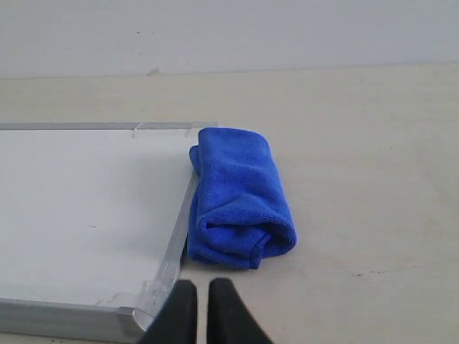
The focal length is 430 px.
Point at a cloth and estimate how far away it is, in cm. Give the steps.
Position in the image: (240, 196)
Endpoints: (194, 197), (286, 199)
Apparent size = √((286 - 194)² + (199 - 197)²) = 92 px
Real size ≈ 8.2 cm
Depth = focal length · real size / apparent size = 430 · 8.2 / 92 = 38.3 cm
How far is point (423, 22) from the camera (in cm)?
58.2
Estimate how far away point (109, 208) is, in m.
0.428
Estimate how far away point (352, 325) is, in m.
0.298
